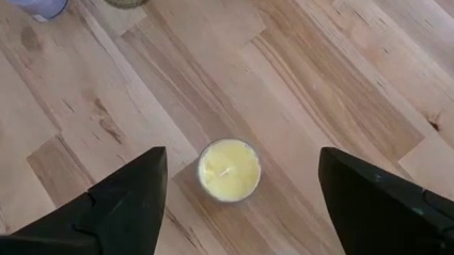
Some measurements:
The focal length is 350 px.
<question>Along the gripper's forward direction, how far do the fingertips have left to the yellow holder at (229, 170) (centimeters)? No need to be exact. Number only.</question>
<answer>14</answer>
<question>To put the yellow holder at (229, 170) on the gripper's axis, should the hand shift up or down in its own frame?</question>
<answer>down</answer>
